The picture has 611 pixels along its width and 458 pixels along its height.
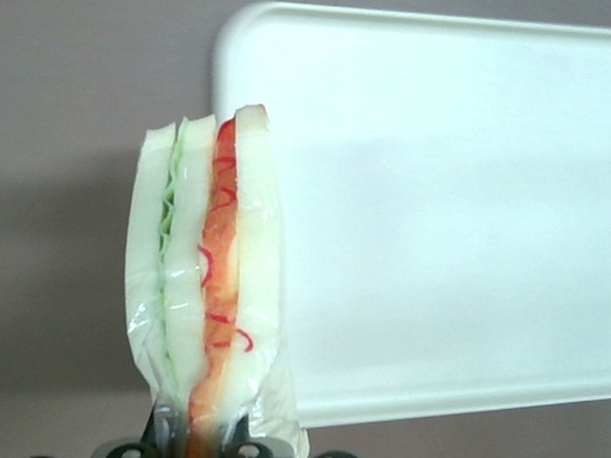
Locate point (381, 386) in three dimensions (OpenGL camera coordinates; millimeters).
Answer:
(52, -110, -366)

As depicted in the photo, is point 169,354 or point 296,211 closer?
point 169,354

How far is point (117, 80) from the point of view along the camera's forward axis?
28.4 centimetres

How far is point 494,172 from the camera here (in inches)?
13.94

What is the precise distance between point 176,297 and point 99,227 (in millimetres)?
182

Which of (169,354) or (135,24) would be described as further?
(135,24)

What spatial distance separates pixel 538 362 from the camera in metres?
0.396

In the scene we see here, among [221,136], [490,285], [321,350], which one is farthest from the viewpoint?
[490,285]

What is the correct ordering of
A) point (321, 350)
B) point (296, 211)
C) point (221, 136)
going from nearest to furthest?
point (221, 136), point (296, 211), point (321, 350)

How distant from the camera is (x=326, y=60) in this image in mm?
310

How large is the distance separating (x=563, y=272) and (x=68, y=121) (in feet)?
1.144

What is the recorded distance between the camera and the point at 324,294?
34.1 cm

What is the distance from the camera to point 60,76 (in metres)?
0.276

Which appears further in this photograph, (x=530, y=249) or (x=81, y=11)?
(x=530, y=249)

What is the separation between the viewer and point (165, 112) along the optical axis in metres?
0.294

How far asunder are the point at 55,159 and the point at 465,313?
0.286 m

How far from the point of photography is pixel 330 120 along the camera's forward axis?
1.043ft

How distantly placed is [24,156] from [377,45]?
217 mm

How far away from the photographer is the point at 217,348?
0.134 metres

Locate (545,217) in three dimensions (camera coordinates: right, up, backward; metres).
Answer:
(0.167, 0.008, -0.371)

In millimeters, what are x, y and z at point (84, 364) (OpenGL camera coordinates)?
(-137, -83, -312)

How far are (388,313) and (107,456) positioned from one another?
263 millimetres

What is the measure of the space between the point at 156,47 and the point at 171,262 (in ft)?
0.613
